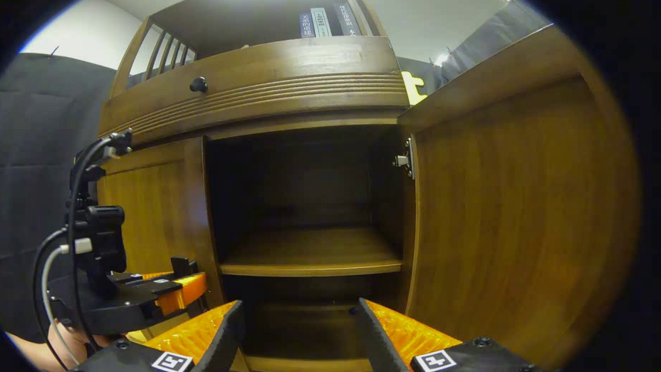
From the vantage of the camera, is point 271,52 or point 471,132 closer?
point 471,132

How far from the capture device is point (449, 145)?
19.5 centimetres

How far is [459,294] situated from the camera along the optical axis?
0.167 metres

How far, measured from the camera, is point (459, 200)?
18.7 cm

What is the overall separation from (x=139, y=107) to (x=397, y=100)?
0.417 meters

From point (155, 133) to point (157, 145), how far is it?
23mm

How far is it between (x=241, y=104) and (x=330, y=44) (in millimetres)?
165

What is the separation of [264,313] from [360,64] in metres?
0.658

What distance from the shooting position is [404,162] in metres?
0.275

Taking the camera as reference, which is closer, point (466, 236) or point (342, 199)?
point (466, 236)

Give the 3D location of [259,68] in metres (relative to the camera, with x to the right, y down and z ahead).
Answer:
(-0.093, -0.193, 0.276)

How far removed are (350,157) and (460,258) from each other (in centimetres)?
51.5

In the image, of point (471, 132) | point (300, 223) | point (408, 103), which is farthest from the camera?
point (300, 223)

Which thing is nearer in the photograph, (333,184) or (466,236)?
(466,236)

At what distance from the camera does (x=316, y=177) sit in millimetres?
659

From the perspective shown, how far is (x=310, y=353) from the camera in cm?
35.1

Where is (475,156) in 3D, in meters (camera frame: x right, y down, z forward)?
(0.119, -0.030, 0.159)

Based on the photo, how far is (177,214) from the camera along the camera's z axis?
278mm

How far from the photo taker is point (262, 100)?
272 mm

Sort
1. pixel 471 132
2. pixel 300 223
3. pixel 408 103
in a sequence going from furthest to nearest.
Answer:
pixel 300 223
pixel 408 103
pixel 471 132

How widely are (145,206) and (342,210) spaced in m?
0.509

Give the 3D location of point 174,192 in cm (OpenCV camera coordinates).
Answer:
(-22.5, 0.6, 27.8)

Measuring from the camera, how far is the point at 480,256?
0.150 m
